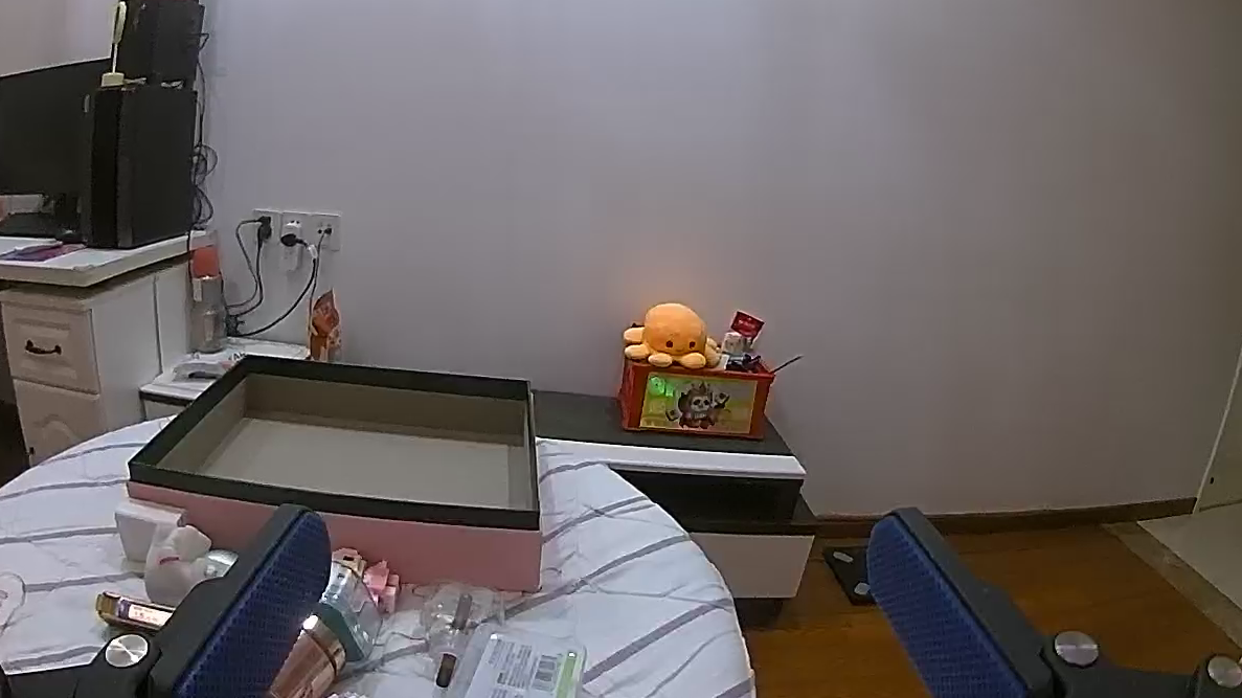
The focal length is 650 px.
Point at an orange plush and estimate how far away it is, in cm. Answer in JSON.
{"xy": [673, 334], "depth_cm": 136.9}
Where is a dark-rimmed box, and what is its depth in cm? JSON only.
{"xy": [418, 466], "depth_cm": 51.1}
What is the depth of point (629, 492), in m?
0.521
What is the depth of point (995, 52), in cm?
142.3
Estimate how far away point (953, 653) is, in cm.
7.4
